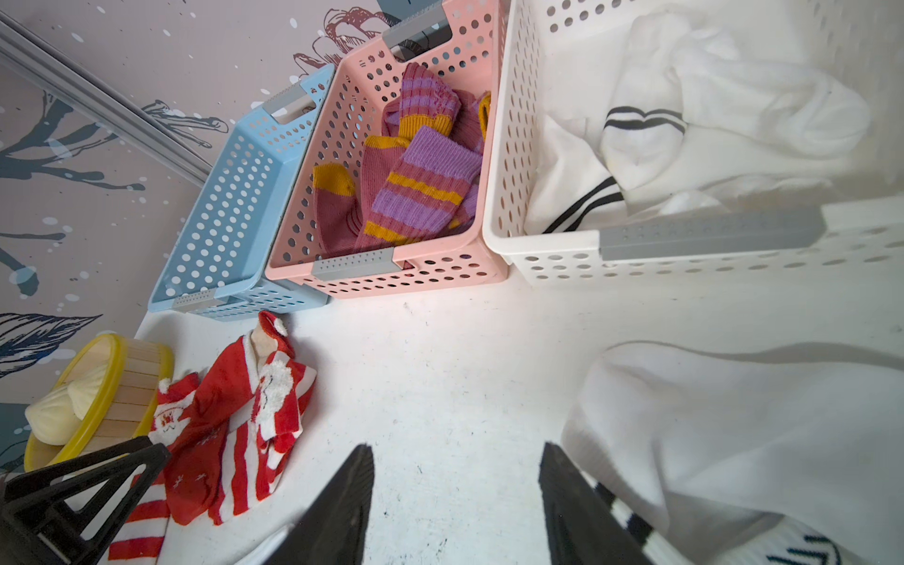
[request] In the camera image, with column numbers increasing leftward, does the white sock at x=576, y=197 have a smaller or larger column number than the gripper?
[reply] smaller
[request] Is nudging the white sock at x=576, y=197 to the right in the camera frame the way to close the gap between it and the gripper?
[reply] no
